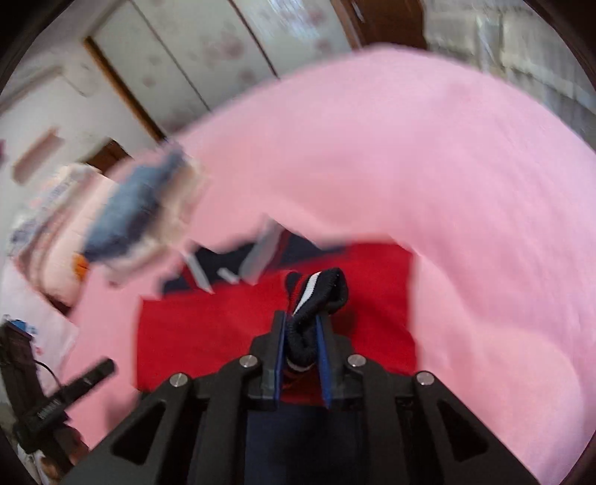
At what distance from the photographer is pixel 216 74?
4.683 feet

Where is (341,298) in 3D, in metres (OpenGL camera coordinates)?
(0.025, -0.025, -0.135)

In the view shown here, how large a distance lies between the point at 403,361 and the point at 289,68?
2.12 metres

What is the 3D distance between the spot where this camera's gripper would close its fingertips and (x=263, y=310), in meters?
0.07

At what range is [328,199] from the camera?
262 millimetres

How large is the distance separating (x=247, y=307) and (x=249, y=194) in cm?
21.1

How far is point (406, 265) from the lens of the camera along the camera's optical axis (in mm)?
166

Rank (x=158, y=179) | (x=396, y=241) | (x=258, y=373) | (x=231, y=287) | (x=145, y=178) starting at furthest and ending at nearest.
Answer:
(x=145, y=178), (x=158, y=179), (x=231, y=287), (x=396, y=241), (x=258, y=373)

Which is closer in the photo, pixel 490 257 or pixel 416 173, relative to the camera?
pixel 490 257

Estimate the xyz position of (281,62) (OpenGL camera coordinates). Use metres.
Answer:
(-0.145, 1.625, -1.394)

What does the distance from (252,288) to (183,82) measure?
227.3 centimetres

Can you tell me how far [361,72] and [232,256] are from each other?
0.77m

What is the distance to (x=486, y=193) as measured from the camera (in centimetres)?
16.7

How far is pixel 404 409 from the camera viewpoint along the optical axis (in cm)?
6.0

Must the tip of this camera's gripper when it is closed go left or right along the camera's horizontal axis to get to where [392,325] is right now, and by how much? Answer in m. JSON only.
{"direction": "right", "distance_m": 0.061}

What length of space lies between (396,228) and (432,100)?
32.8cm

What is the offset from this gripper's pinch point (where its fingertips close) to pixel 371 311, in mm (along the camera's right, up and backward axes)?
(48, 0, -16)

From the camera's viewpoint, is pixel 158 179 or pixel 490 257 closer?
pixel 490 257

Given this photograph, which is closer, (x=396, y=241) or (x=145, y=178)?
(x=396, y=241)

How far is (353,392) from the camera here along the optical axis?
0.07 m

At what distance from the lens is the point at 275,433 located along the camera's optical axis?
0.13 m

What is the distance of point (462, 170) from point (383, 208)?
11.2 centimetres

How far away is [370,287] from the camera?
0.16 meters

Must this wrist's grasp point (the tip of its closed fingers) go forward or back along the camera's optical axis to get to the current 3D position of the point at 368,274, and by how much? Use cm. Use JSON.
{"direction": "forward", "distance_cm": 3.7}

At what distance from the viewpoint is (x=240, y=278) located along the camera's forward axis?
23.3 cm

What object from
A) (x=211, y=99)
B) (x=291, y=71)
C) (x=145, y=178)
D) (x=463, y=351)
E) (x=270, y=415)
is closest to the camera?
(x=463, y=351)

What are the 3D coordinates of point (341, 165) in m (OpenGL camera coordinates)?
(0.058, 0.124, -0.290)
